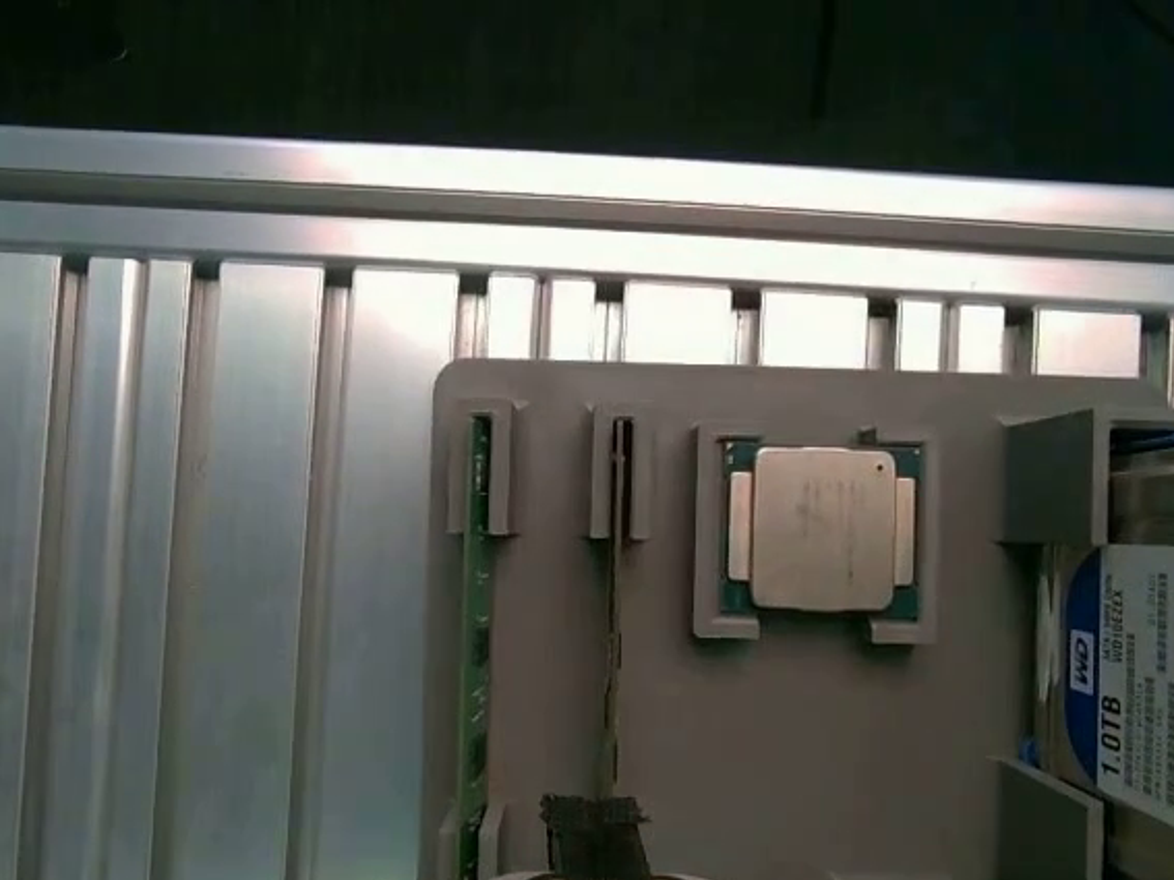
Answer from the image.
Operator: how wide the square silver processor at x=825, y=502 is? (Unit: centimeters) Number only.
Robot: 3.8
